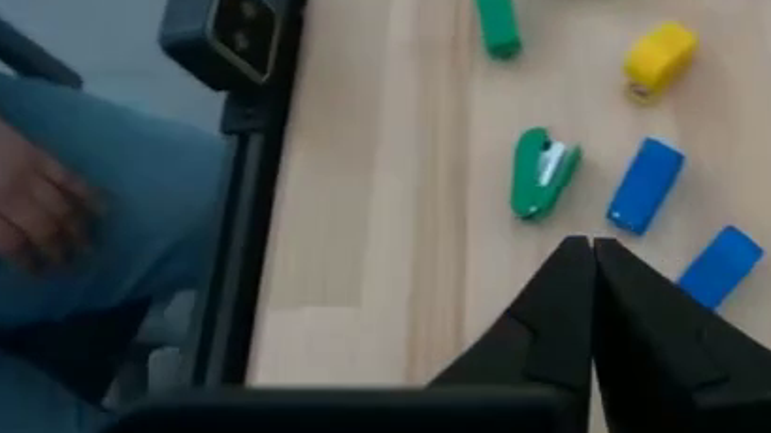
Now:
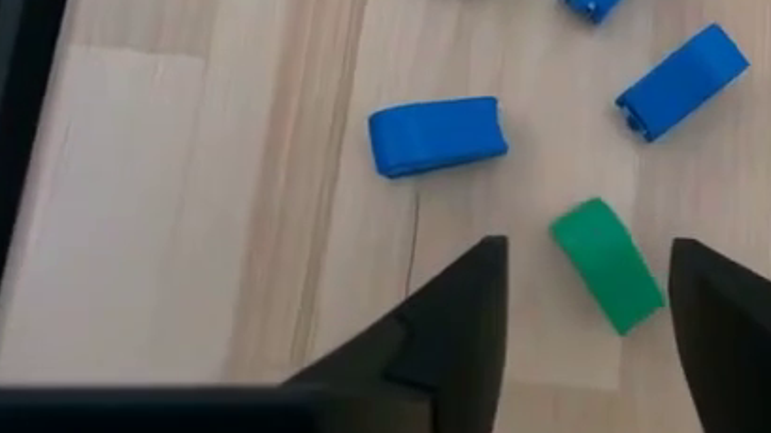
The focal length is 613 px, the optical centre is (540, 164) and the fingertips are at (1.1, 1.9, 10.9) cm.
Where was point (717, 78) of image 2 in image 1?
[740, 267]
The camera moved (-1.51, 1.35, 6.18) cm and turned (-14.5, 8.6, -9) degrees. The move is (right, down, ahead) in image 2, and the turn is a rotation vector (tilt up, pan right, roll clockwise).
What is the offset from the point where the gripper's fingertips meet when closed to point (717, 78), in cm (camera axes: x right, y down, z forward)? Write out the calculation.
In image 1: (740, 267)
Lens distortion: small
With the camera's turn undone = (740, 267) rotated by (14.5, -8.6, 9) degrees = (634, 132)
Parallax in x = 634 − 717 = -83 px
Pixels from centre = 634 − 540 = 94 px
Depth = (focal length × move right − pixels from centre × move ahead) ÷ parallax = (613 × (-1.51) − 94 × 6.18) ÷ (-83) = (-925.63 − 580.92) ÷ (-83) = -1506.55 ÷ (-83) = 18.2 cm
Right of the camera = (x − centre x) × depth ÷ focal length = (717 − 540) × 18.2 ÷ 613 = 5.3 cm
Down from the camera = (y − centre y) × depth ÷ focal length = (78 − 164) × 18.2 ÷ 613 = -2.6 cm
From the fingertips = (right, down, depth) − fingertips = (5.3, -2.6, 18.2) − (1.1, 1.9, 10.9) = (4.2, -4.5, 7.3) cm
Would the fingertips close on that exact spot? no
